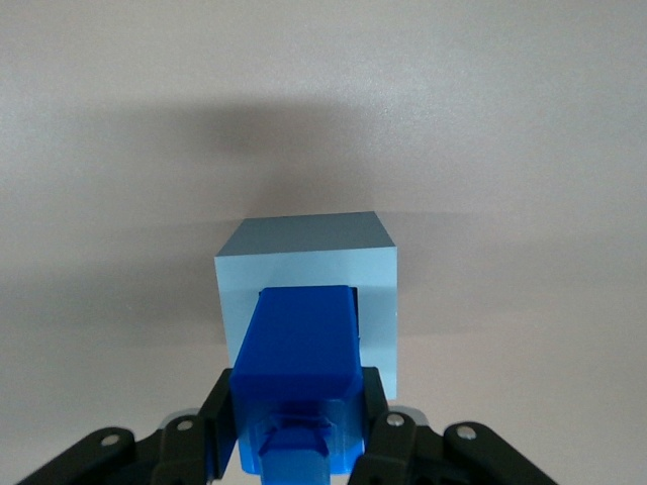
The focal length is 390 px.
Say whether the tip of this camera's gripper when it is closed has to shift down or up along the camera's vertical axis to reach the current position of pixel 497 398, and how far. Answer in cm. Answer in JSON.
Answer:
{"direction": "down", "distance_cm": 7.2}

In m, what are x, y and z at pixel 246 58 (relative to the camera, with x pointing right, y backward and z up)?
(-0.051, -0.242, 0.116)

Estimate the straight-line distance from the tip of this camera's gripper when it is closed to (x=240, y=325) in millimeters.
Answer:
62

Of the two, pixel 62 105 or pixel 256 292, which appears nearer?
pixel 256 292

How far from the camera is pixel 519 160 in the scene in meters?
0.26

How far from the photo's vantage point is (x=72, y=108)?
0.25 m

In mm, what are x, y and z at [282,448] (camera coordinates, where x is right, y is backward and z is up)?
(-14, -117, -62)

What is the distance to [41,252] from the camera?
0.27 metres

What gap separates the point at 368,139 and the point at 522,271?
148 millimetres

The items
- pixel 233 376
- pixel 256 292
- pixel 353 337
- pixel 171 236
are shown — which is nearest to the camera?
pixel 233 376

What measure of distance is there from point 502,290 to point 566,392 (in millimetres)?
109

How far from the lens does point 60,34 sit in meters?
0.23

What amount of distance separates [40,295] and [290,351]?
9.17 inches

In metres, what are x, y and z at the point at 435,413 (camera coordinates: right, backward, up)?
(0.087, -0.313, -0.138)

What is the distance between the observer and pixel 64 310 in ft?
0.92

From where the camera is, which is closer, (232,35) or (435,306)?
(232,35)

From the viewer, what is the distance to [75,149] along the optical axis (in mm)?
252

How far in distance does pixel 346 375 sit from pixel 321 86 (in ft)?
0.61

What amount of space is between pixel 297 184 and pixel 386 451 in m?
0.20

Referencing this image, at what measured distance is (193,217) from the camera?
0.27 meters

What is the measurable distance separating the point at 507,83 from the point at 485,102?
0.71 inches

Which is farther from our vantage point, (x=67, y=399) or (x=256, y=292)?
(x=67, y=399)

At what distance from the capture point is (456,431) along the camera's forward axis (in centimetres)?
9.9

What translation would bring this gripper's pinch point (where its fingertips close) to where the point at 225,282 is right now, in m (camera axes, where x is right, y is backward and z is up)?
(-0.042, -0.043, 0.033)

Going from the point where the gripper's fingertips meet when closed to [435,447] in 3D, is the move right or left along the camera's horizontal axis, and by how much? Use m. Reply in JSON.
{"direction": "right", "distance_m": 0.038}

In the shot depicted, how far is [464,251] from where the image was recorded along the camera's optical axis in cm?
27.8

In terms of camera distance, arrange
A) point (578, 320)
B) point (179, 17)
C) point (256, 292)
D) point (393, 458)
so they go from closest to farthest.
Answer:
1. point (393, 458)
2. point (256, 292)
3. point (179, 17)
4. point (578, 320)
